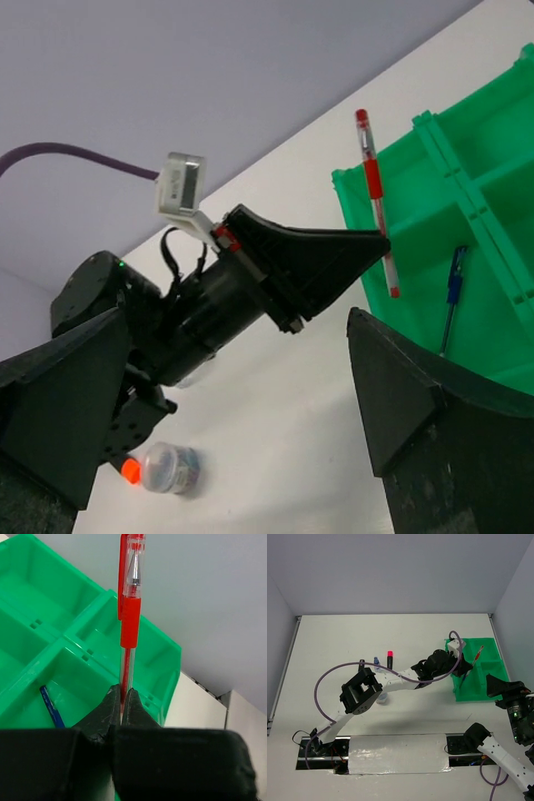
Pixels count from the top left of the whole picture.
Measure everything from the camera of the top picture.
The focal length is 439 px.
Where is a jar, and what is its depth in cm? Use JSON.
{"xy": [166, 469], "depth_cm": 55.4}
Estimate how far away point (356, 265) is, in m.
0.333
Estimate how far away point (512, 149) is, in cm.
47.8
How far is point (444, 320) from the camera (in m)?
0.436
